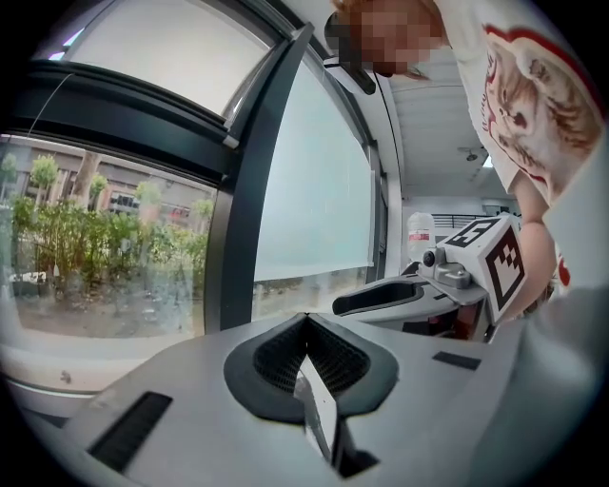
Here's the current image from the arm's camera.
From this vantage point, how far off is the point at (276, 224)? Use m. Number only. 0.501
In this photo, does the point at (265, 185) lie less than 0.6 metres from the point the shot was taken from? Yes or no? Yes
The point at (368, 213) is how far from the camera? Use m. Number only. 1.619
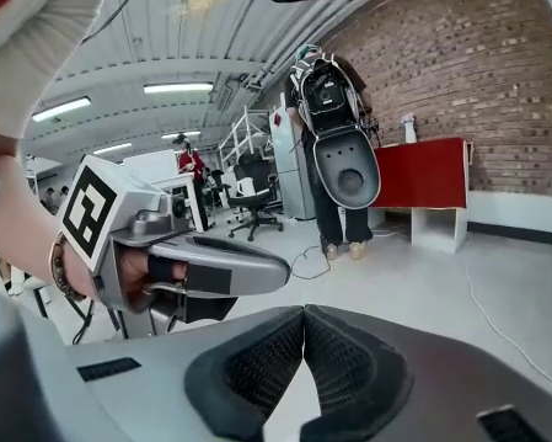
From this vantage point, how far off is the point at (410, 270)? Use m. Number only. 0.874
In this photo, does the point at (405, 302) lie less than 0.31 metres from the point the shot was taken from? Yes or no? No
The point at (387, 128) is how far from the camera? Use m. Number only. 1.527
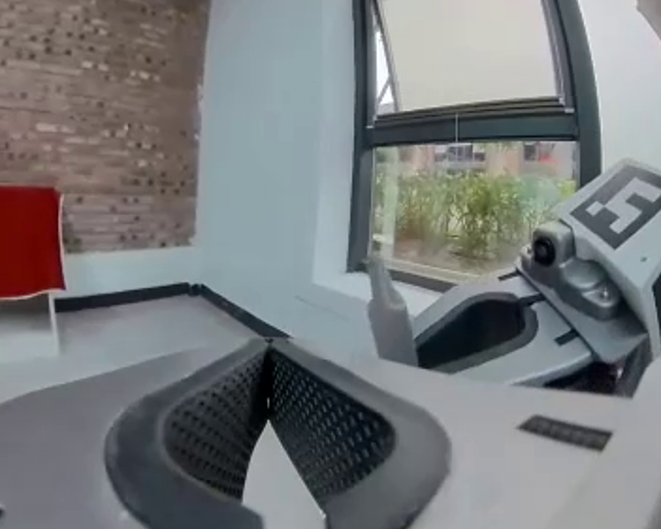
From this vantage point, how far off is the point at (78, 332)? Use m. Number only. 1.090
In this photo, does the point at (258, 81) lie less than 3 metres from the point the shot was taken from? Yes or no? Yes
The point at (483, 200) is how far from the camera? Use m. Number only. 1.104
